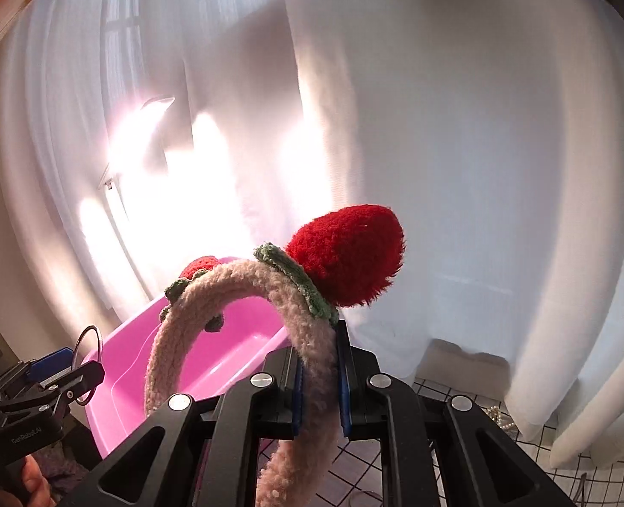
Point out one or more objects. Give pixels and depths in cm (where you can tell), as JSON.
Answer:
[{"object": "tub", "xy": [250, 337], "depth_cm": 52.3}, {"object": "headband", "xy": [233, 286]}, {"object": "bangle", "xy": [90, 327]}]

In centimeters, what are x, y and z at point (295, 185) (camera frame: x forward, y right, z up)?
(36.4, -2.3, 9.7)

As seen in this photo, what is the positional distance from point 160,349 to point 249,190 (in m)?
0.307

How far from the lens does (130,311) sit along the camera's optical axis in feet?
1.655

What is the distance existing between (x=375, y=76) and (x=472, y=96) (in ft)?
0.312

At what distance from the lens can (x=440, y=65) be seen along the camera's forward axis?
178 millimetres

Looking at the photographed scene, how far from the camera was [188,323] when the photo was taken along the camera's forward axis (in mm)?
129

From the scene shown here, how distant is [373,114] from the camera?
0.230 metres

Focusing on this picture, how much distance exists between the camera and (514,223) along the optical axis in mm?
203

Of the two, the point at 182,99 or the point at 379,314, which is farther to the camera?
the point at 182,99

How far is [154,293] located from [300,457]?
0.631 metres

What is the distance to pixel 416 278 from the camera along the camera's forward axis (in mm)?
297

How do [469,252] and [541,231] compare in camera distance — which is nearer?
[541,231]

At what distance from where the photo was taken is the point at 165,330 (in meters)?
0.126

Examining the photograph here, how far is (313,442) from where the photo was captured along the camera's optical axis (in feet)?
0.241

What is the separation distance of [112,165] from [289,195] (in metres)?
0.334

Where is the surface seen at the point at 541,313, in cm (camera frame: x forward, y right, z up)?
(20.2, 25.4, -6.2)

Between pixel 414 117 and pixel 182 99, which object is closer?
pixel 414 117
